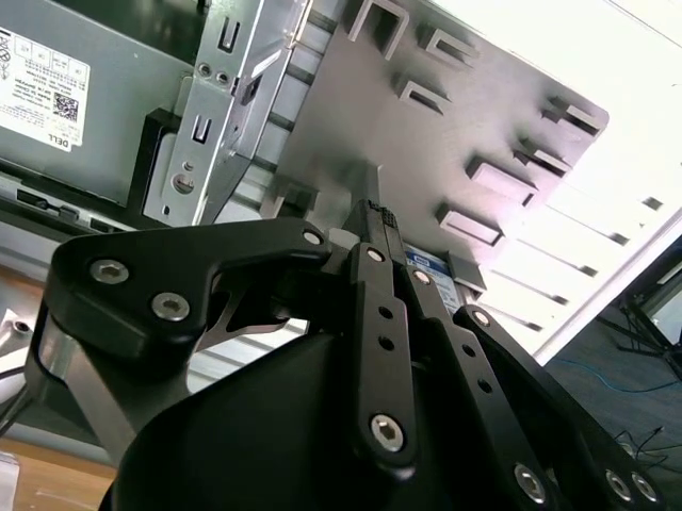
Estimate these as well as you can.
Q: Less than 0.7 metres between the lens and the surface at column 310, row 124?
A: Yes
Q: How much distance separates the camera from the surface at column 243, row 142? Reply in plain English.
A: Depth: 0.334 metres.
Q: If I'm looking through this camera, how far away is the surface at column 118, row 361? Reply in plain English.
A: It's roughly 0.072 metres from the lens.
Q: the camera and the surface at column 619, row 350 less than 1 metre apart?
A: No
